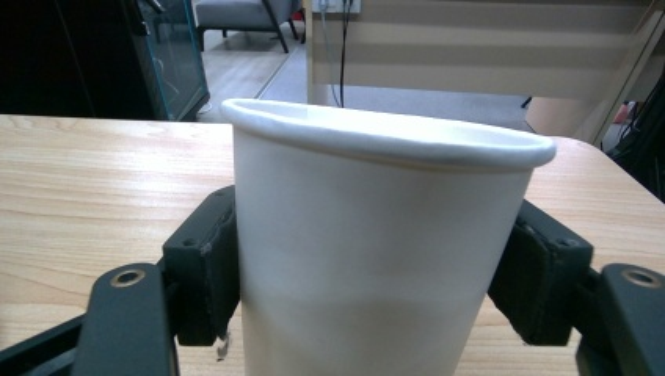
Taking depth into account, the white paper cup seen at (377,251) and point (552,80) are 160 cm apart.
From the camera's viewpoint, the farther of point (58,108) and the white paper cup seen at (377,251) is point (58,108).
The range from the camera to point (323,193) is 6 cm.
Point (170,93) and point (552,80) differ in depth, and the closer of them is point (552,80).
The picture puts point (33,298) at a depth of 16 cm.
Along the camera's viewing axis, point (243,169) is 7 cm out.
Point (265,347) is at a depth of 8 cm.
